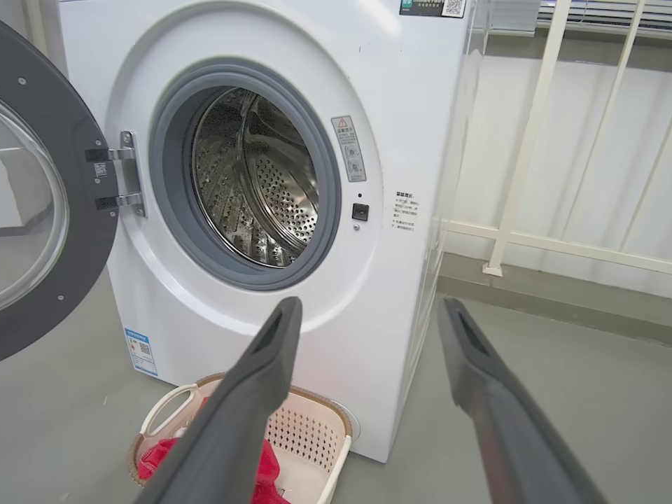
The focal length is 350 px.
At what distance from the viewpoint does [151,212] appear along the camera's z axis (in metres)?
0.624

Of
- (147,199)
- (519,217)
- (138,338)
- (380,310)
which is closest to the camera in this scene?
(380,310)

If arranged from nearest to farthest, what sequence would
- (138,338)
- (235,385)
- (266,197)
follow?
1. (235,385)
2. (138,338)
3. (266,197)

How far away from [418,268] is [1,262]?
1.812 feet

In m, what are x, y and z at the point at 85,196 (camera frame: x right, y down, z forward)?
(-0.378, -0.083, 0.541)

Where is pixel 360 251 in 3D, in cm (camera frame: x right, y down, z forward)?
(3.3, 0.0, 48.9)

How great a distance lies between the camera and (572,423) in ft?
2.327

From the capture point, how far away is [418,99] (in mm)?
387

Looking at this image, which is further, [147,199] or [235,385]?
[147,199]

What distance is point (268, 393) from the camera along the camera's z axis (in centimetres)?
8.1

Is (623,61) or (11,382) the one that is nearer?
(11,382)

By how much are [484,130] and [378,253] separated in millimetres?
983

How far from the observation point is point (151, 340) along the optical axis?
71.9 cm

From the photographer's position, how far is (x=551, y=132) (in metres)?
1.156

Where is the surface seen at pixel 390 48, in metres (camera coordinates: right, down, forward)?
(0.058, -0.219, 0.384)

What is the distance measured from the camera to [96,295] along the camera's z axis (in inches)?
44.87

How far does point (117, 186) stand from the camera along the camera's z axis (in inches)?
22.87

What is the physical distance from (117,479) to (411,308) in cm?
58.0

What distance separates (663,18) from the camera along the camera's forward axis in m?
0.932

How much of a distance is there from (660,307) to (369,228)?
1.290m

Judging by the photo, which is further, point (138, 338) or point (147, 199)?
point (138, 338)

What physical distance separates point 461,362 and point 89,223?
63.0cm

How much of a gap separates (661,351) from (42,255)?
1557mm
